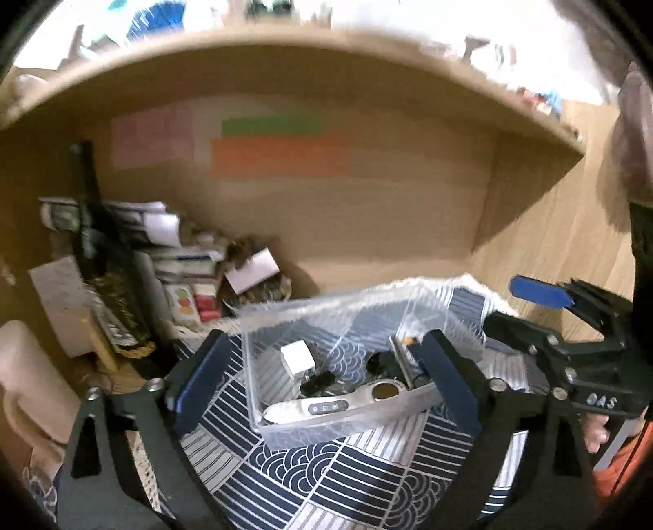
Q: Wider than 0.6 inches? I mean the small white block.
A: Yes.
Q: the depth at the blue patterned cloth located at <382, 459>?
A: 7.5 inches.
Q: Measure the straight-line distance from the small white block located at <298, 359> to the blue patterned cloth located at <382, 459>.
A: 5.8 inches.
